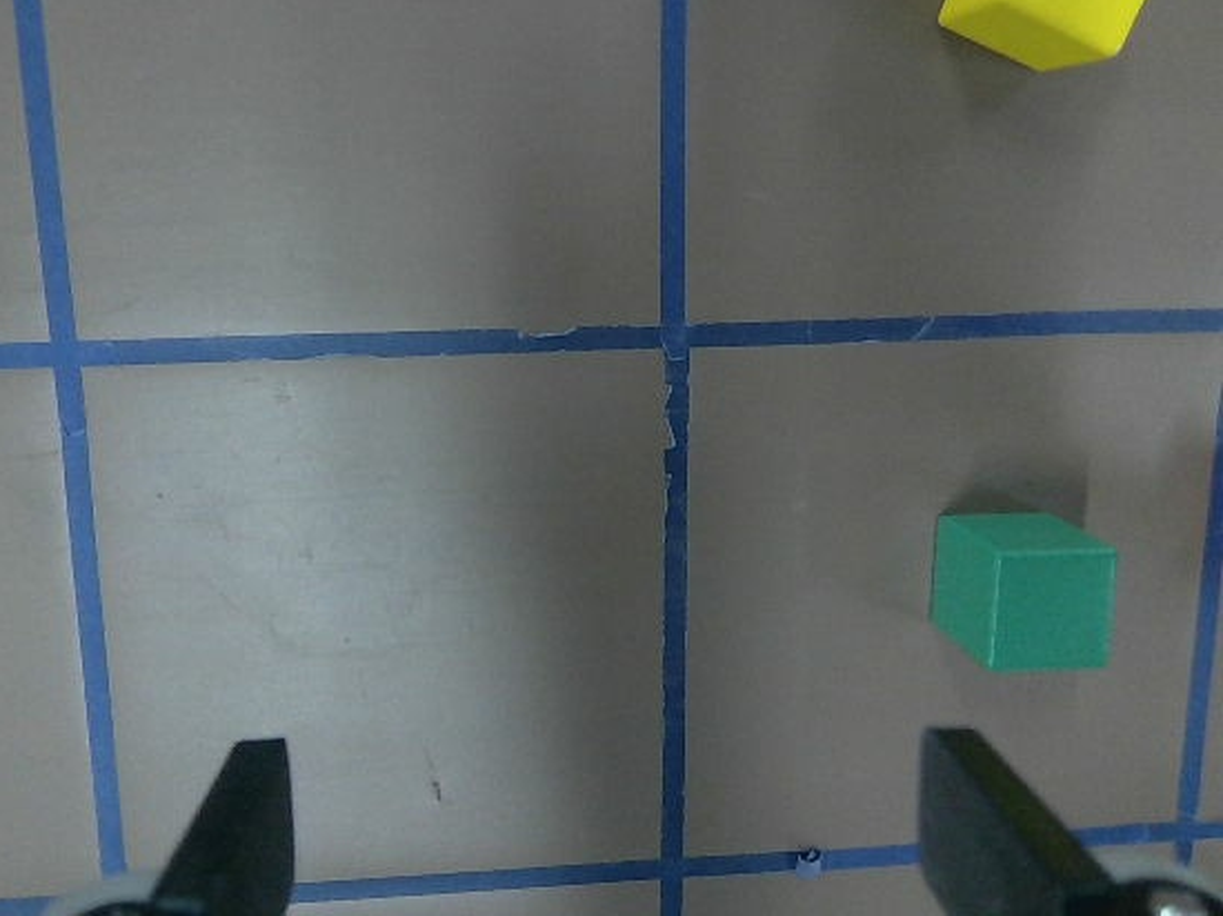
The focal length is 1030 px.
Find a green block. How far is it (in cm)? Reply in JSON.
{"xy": [1023, 588], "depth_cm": 39.4}
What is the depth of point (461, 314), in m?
0.412
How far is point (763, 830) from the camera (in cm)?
46.2
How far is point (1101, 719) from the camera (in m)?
0.463
